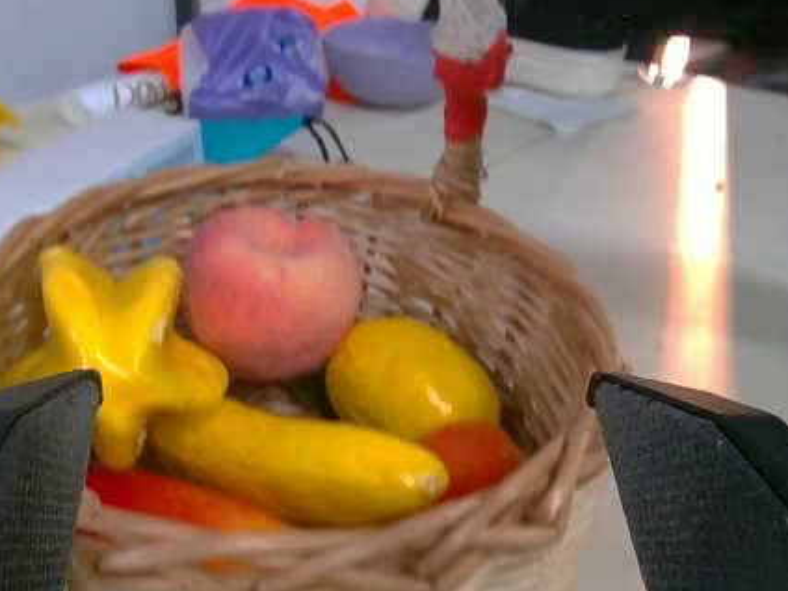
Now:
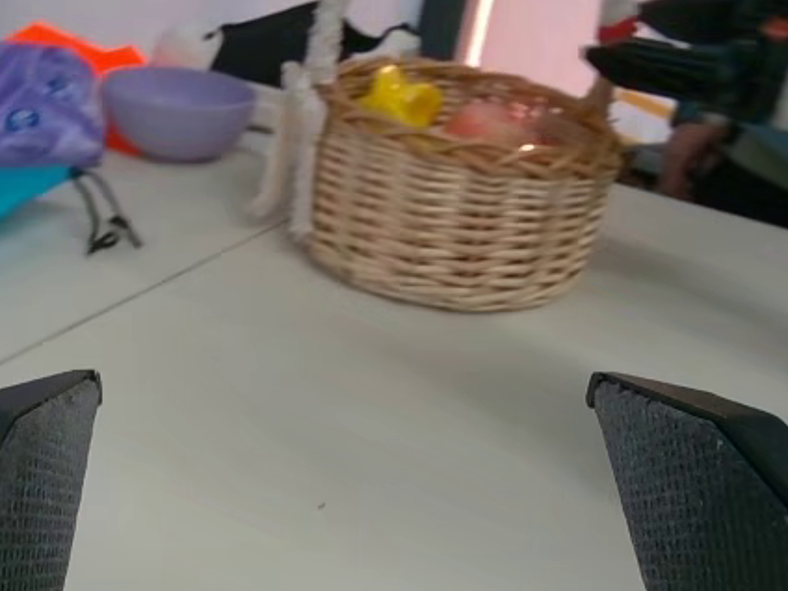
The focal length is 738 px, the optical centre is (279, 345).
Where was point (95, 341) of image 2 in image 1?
hidden
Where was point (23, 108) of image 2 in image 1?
[258, 66]
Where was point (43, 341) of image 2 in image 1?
hidden
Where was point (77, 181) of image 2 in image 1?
[310, 128]
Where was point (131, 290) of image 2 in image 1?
hidden
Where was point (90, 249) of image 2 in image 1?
hidden
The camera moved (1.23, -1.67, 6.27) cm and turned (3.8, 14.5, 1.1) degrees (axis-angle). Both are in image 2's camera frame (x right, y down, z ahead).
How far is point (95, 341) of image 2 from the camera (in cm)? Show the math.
Same point in image 1: hidden, so can't triangulate
Estimated depth ≈ 35.9 cm
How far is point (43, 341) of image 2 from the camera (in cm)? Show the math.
Same point in image 1: hidden, so can't triangulate
Estimated depth ≈ 35.7 cm
